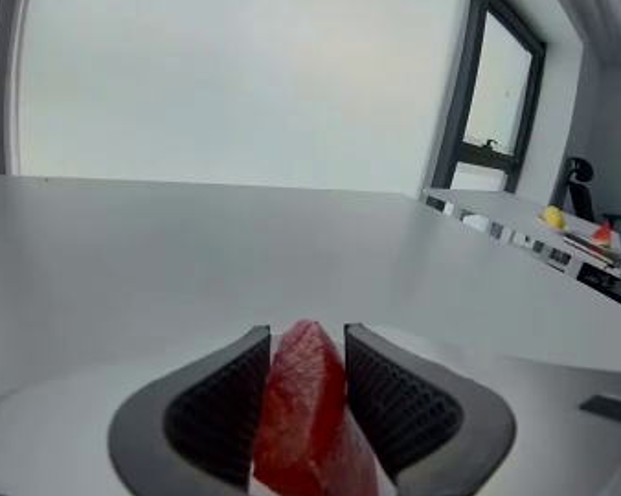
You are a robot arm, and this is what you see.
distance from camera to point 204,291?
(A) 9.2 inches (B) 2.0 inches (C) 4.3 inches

(A)

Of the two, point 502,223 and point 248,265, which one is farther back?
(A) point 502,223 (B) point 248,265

(A)

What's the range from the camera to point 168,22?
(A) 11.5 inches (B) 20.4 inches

(B)

